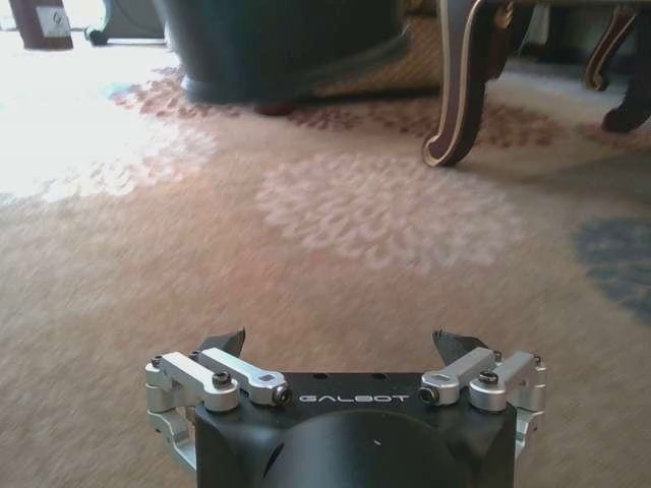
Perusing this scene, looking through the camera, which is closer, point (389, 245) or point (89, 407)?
point (89, 407)

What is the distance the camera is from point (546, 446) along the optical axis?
31.5 centimetres

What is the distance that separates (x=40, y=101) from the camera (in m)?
1.114

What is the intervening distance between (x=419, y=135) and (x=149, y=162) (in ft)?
2.117

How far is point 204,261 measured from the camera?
50.9cm

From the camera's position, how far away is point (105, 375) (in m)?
0.354

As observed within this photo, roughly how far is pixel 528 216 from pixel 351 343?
43.0 centimetres

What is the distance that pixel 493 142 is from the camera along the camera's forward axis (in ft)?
3.174

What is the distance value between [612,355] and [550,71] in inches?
80.28

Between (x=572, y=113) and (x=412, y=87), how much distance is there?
1.650 feet

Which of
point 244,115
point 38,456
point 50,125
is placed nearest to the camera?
point 38,456

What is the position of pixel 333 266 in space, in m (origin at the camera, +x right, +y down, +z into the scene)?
(0.017, 0.025, 0.513)

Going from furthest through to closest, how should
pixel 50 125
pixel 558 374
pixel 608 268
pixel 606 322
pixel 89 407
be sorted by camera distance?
pixel 50 125, pixel 608 268, pixel 606 322, pixel 558 374, pixel 89 407

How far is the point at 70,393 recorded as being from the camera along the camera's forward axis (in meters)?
0.336

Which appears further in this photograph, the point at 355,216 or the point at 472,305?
the point at 355,216

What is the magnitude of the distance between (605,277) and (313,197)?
1.435 feet

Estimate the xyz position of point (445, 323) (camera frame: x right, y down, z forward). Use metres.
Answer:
(0.136, 0.083, 0.432)

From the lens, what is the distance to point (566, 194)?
2.370 feet

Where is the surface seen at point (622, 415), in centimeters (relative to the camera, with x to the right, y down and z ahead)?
(26.3, 14.6, 34.2)

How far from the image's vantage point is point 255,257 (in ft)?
1.716

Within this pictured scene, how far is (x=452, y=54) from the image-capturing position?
0.703 m

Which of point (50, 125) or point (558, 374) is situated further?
point (50, 125)

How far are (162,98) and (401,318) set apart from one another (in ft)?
3.640
